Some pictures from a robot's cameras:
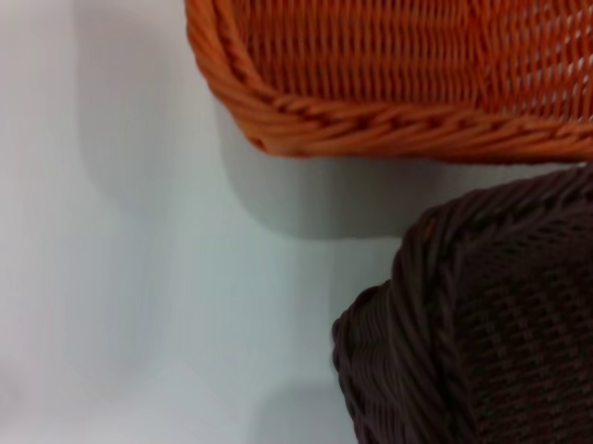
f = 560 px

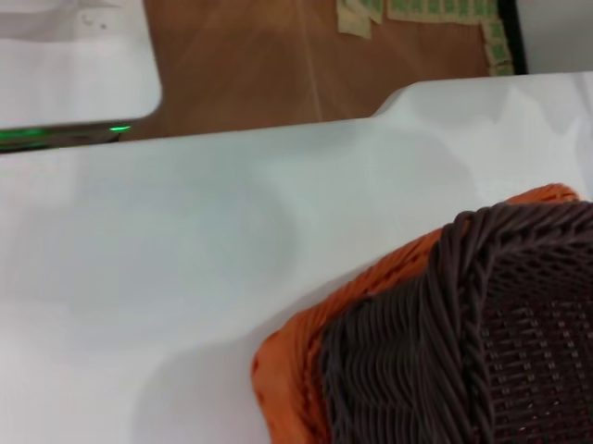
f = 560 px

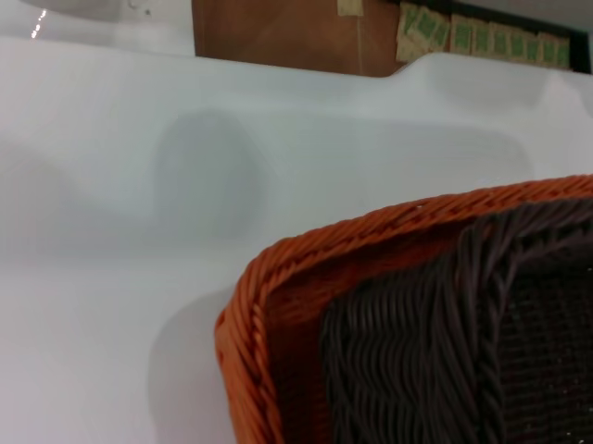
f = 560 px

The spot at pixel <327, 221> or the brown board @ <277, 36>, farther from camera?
the brown board @ <277, 36>
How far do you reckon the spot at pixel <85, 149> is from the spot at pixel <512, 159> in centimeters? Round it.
32 centimeters
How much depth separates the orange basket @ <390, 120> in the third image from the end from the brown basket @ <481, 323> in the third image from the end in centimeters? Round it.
10 centimeters
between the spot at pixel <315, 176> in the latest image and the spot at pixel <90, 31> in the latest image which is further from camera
the spot at pixel <90, 31> in the latest image
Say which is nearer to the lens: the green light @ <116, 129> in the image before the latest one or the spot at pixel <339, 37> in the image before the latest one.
the green light @ <116, 129> in the image before the latest one
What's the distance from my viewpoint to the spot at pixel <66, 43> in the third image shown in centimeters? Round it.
29 centimeters
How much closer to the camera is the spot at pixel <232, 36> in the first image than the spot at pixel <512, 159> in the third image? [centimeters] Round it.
28 centimeters
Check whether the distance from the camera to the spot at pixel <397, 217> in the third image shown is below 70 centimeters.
yes
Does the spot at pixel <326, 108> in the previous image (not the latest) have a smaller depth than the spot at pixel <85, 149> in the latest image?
no
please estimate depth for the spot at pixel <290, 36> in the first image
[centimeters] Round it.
26 centimeters
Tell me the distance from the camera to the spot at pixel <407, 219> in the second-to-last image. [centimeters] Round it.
45 centimeters
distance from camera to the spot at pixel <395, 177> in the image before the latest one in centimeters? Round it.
44 centimeters
